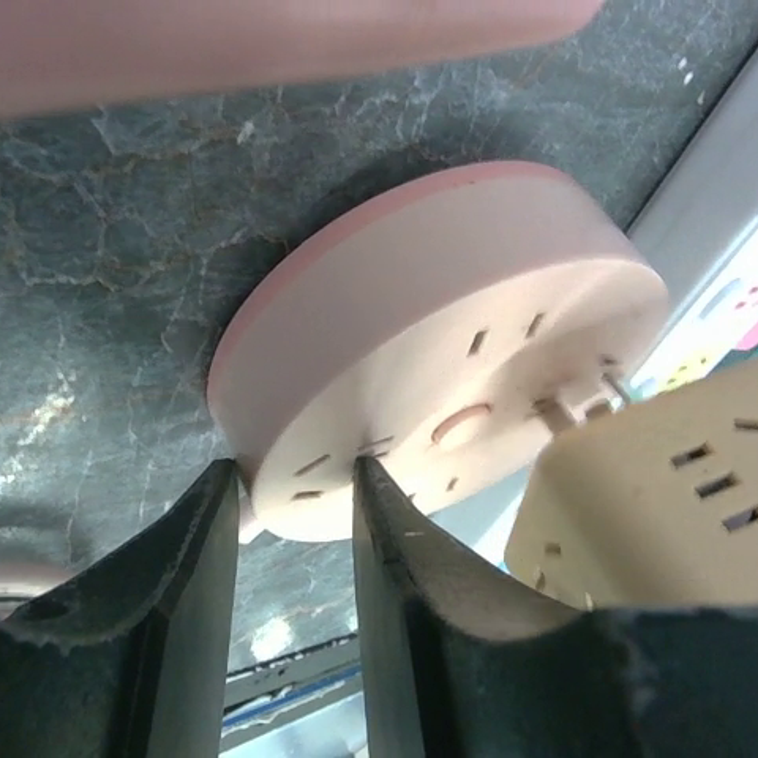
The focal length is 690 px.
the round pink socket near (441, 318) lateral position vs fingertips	right by 2.6 centimetres
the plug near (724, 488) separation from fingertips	8.3 centimetres
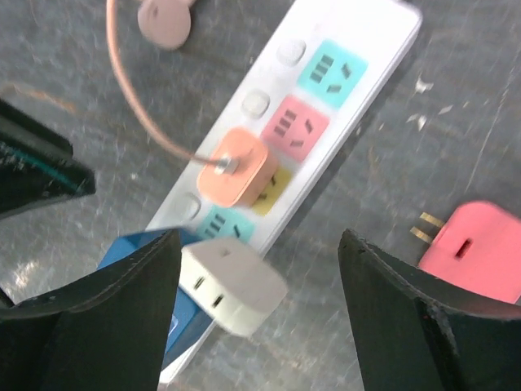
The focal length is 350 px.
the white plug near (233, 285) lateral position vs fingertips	left by 1.3 centimetres
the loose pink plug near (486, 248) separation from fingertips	15.6 centimetres
